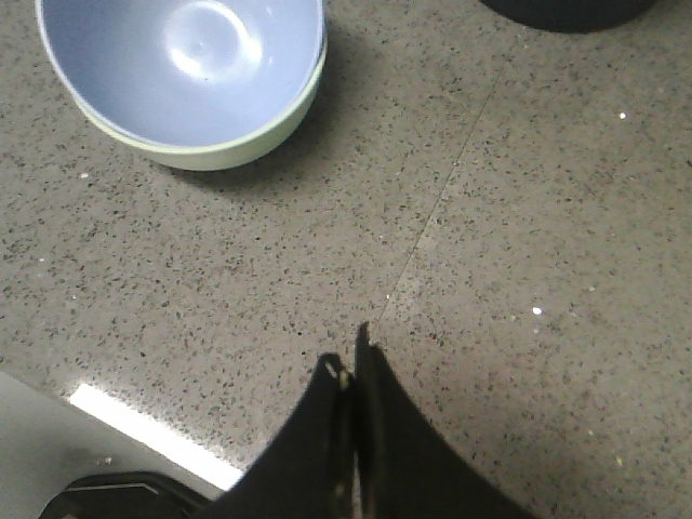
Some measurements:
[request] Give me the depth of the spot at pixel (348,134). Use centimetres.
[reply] 32.4
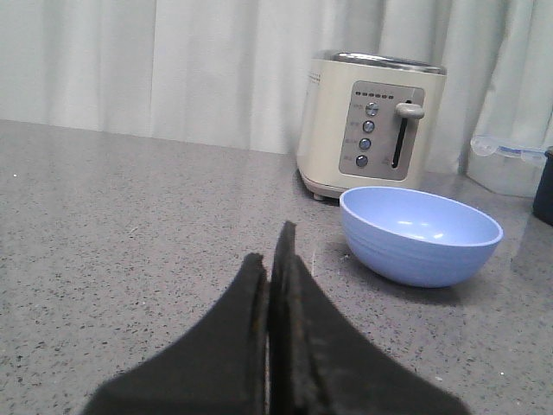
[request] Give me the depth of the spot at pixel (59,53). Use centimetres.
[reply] 71.6
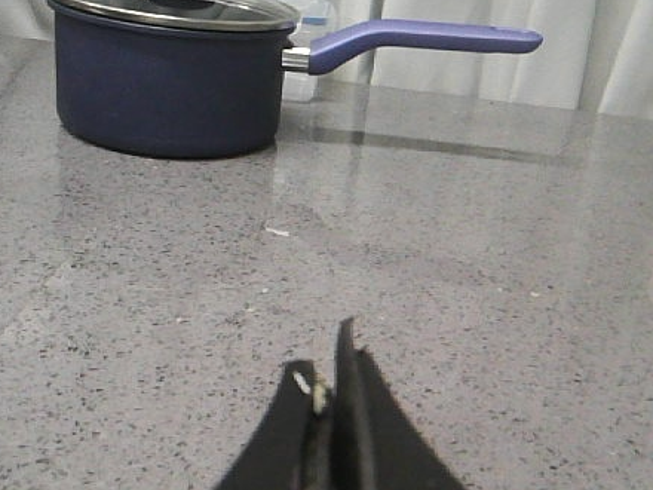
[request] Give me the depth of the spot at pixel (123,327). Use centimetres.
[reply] 29.6
